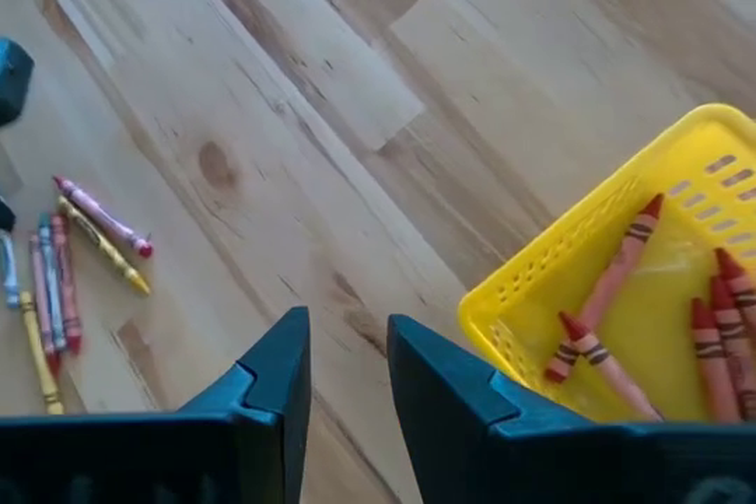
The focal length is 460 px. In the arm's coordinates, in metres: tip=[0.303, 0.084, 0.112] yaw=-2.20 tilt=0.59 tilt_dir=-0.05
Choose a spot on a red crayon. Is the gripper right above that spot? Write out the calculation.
Red crayon: at (626, 258)
Spot straight below the gripper: (424, 320)
Offset right in the image ≈ 0.087 m
Offset up in the image ≈ 0.027 m
Image right, in the arm's axes = (cos(yaw), sin(yaw)) = (cos(-2.20), sin(-2.20)) = (-0.589, -0.808)
Image up, in the arm's axes = (-sin(yaw), cos(yaw)) = (0.808, -0.589)
Move = offset right · image right + offset up · image up = 0.087 · (-0.589, -0.808) + 0.027 · (0.808, -0.589) = (-0.029, -0.086) m
New position = tip + move = (0.303, 0.084) + (-0.029, -0.086) = (0.274, -0.002) m
Distance to move = √((-0.029)² + (-0.086)²) = 0.091 m
Lined up (within 0.02 m)? 0.091 ≥ 0.02, so no
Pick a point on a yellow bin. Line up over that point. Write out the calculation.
Yellow bin: at (695, 165)
Spot straight below the gripper: (424, 320)
Offset right in the image ≈ 0.104 m
Offset up in the image ≈ 0.059 m
Image right, in the arm's axes = (cos(yaw), sin(yaw)) = (cos(-2.20), sin(-2.20)) = (-0.589, -0.808)
Image up, in the arm's axes = (-sin(yaw), cos(yaw)) = (0.808, -0.589)
Move = offset right · image right + offset up · image up = 0.104 · (-0.589, -0.808) + 0.059 · (0.808, -0.589) = (-0.014, -0.119) m
New position = tip + move = (0.303, 0.084) + (-0.014, -0.119) = (0.289, -0.035) m
Distance to move = √((-0.014)² + (-0.119)²) = 0.120 m
Lined up to begin with (within 0.02 m)? 0.120 ≥ 0.02, so no
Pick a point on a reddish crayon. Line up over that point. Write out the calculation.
Reddish crayon: at (70, 189)
Spot straight below the gripper: (424, 320)
Offset right in the image ≈ -0.220 m
Offset up in the image ≈ 0.082 m
Image right, in the arm's axes = (cos(yaw), sin(yaw)) = (cos(-2.20), sin(-2.20)) = (-0.589, -0.808)
Image up, in the arm's axes = (-sin(yaw), cos(yaw)) = (0.808, -0.589)
Move = offset right · image right + offset up · image up = -0.220 · (-0.589, -0.808) + 0.082 · (0.808, -0.589) = (0.196, 0.129) m
New position = tip + move = (0.303, 0.084) + (0.196, 0.129) = (0.499, 0.213) m
Distance to move = √(0.196² + 0.129²) = 0.235 m
Lined up to begin with (within 0.02 m)? 0.235 ≥ 0.02, so no
